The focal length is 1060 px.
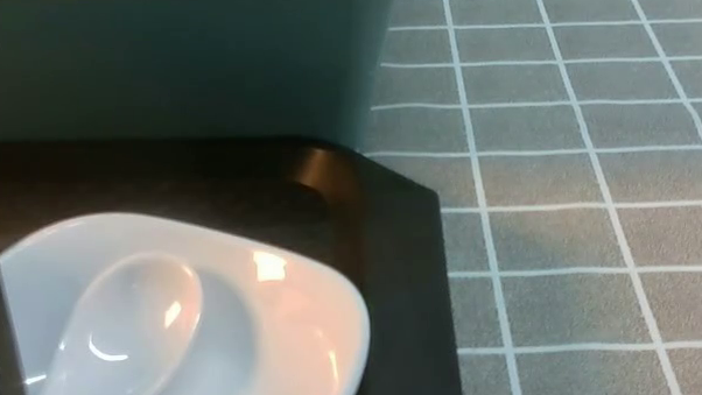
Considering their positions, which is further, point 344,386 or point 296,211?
point 296,211

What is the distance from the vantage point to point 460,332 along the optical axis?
33.7 cm

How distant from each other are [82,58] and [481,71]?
0.588 ft

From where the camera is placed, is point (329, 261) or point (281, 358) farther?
point (329, 261)

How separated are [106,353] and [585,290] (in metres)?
0.156

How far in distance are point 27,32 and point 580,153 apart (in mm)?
209

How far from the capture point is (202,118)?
0.408m

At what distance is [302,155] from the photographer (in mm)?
403

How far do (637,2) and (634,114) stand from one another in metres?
0.109

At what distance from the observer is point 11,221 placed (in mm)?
391

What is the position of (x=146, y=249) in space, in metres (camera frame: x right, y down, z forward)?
(-0.062, 0.016, 0.326)

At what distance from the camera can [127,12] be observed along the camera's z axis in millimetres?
364

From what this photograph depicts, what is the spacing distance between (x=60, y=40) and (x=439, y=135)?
15.0 centimetres

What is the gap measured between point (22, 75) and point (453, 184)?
16.1 centimetres

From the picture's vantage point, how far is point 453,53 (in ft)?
1.619

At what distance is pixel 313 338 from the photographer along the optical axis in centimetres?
29.6

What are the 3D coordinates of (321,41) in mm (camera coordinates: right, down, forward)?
(-10, -54, 374)

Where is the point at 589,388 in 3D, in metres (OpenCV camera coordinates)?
(0.072, 0.058, 0.313)

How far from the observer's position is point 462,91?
46.4cm

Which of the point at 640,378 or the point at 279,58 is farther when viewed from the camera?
the point at 279,58

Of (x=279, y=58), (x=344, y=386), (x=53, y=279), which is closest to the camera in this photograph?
(x=344, y=386)

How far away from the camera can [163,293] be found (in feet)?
1.047

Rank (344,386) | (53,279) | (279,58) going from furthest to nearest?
(279,58)
(53,279)
(344,386)
